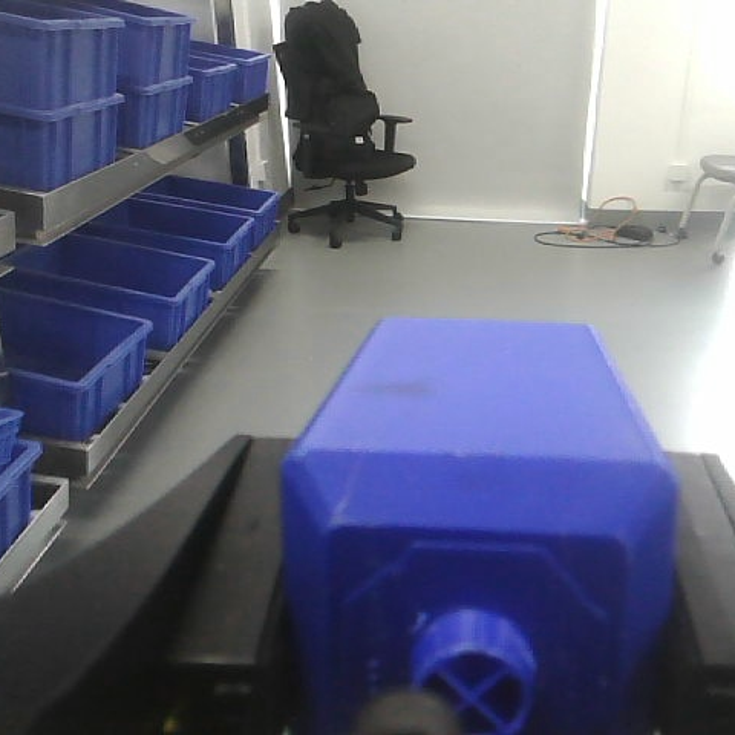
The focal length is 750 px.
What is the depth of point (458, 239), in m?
3.817
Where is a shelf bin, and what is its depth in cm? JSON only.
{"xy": [75, 359], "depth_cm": 181.0}
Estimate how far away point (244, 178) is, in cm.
325.1
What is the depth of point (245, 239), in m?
2.654
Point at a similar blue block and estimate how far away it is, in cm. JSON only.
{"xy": [480, 483], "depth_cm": 7.7}
